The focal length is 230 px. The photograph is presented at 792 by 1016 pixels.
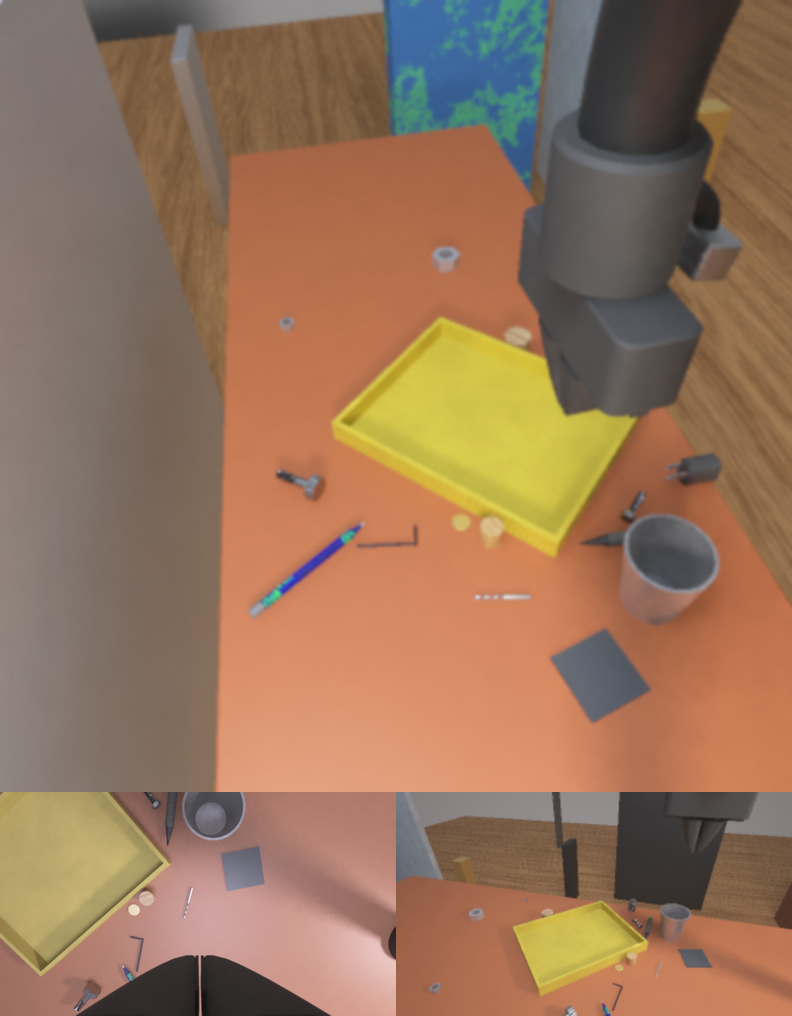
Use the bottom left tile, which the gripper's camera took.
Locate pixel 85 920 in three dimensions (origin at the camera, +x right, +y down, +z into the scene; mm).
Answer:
(-195, 29, 399)

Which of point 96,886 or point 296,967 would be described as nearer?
point 96,886

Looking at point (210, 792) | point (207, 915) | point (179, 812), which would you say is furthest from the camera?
point (207, 915)

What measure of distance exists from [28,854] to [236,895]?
1.160 feet

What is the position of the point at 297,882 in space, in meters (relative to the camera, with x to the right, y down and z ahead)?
(0.168, -0.037, 0.386)

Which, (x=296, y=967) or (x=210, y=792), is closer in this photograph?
(x=210, y=792)

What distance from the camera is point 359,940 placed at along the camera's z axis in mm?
404

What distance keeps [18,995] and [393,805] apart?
28.70 inches

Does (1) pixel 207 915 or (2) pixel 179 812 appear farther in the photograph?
(1) pixel 207 915

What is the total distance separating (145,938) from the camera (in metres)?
0.407

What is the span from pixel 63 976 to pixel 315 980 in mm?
464

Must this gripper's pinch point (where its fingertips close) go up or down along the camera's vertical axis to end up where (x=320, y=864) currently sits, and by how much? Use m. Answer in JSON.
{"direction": "up", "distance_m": 0.097}

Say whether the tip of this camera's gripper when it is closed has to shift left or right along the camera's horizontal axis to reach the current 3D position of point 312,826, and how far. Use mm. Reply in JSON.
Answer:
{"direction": "right", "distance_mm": 184}

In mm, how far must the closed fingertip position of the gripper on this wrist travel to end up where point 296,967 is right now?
366

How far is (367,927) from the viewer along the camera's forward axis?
399 millimetres

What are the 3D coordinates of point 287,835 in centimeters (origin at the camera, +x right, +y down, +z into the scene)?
(14.5, -11.2, 37.1)

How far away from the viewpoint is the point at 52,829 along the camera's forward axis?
0.371m

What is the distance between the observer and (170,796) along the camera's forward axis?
349 mm

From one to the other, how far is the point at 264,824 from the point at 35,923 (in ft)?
1.391

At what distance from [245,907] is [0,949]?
44.5 cm

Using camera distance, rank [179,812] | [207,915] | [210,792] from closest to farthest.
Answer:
[210,792], [179,812], [207,915]

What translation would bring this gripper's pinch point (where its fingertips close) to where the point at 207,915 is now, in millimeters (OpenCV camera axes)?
(17, -12, 292)

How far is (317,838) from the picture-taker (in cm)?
37.2

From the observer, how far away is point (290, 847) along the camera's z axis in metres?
0.375

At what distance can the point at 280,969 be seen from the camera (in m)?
0.416

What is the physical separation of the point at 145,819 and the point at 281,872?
0.785 ft

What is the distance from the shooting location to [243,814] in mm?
286
